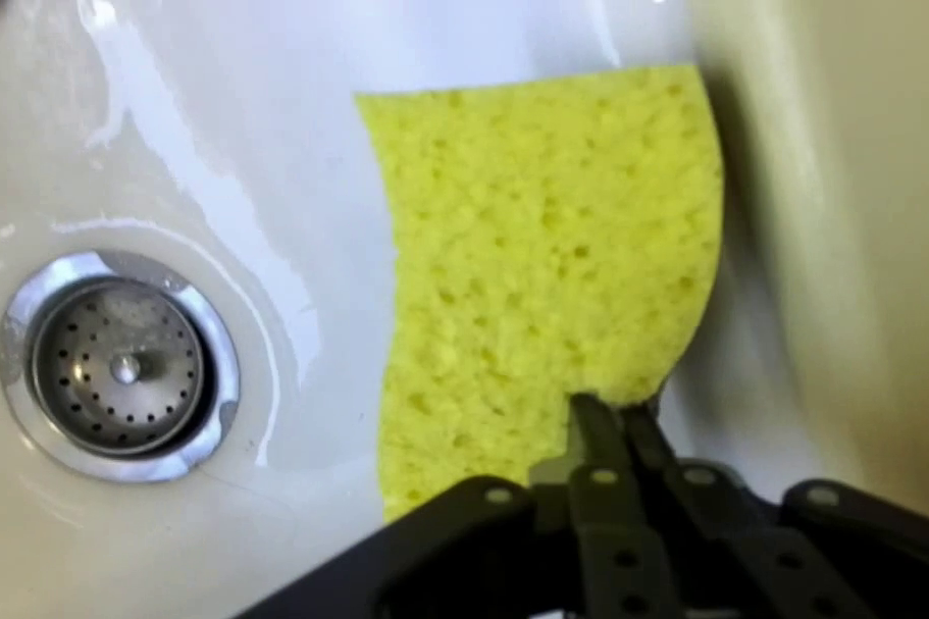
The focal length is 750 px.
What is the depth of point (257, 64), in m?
0.308
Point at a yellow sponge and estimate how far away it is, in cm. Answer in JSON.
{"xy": [546, 234], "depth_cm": 17.4}
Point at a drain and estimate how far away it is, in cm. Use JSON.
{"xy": [118, 367], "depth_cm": 35.0}
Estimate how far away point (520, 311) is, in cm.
17.8
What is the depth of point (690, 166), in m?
0.167
